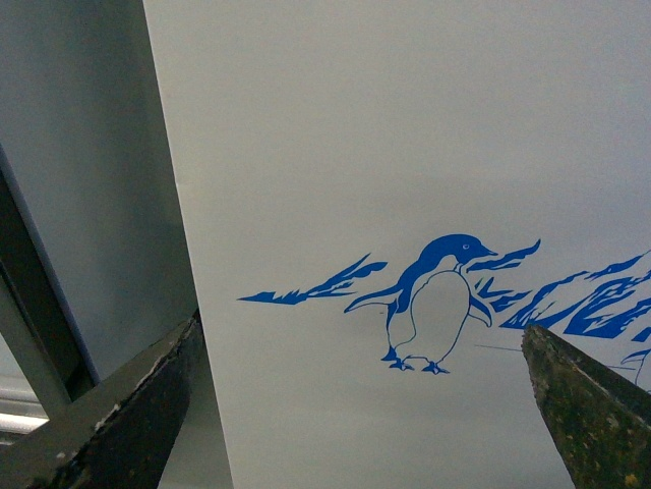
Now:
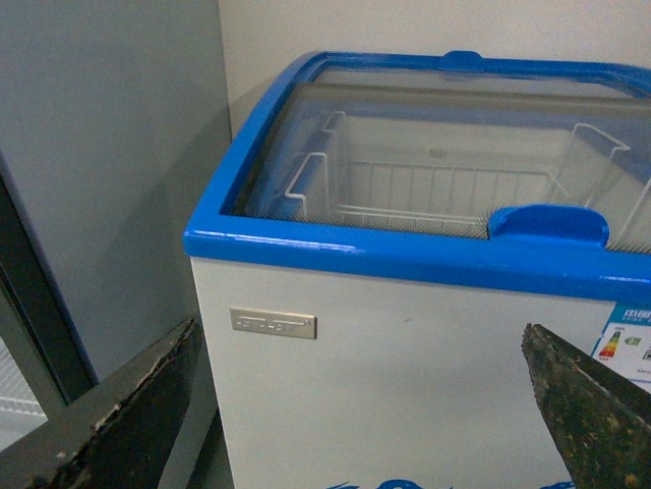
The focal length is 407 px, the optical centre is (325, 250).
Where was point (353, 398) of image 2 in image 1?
[352, 413]
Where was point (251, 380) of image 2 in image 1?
[254, 394]
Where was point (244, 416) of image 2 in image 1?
[247, 428]
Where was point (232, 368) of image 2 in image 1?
[235, 383]
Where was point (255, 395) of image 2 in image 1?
[258, 409]
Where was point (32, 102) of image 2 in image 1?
[42, 125]
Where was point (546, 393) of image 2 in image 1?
on the gripper
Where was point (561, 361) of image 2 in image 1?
on the gripper
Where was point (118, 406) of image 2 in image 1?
on the gripper
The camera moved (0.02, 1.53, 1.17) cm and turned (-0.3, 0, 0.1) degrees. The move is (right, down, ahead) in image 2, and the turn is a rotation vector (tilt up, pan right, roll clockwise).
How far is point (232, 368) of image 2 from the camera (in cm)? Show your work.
Match in image 1: (235, 383)
Lens distortion: small
With the camera's turn undone = (235, 383) rotated by (0.3, 0, -0.1) degrees = (235, 381)
Parallax in y = 381 − 368 = 13 px
Pixels from centre = 381 − 250 = 131 px
Depth = (focal length × move down − pixels from centre × move ahead) ÷ parallax = (407 × 1.53 − 131 × 1.17) ÷ 13 = (622.71 − 153.27) ÷ 13 = 469.44 ÷ 13 = 36.1 cm
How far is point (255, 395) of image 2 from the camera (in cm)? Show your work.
Match in image 1: (258, 409)
Lens distortion: small
With the camera's turn undone = (258, 409) rotated by (0.3, 0, -0.1) degrees = (258, 407)
Parallax in y = 407 − 395 = 12 px
Pixels from centre = 407 − 250 = 157 px
Depth = (focal length × move down − pixels from centre × move ahead) ÷ parallax = (407 × 1.53 − 157 × 1.17) ÷ 12 = (622.71 − 183.69) ÷ 12 = 439.02 ÷ 12 = 36.6 cm
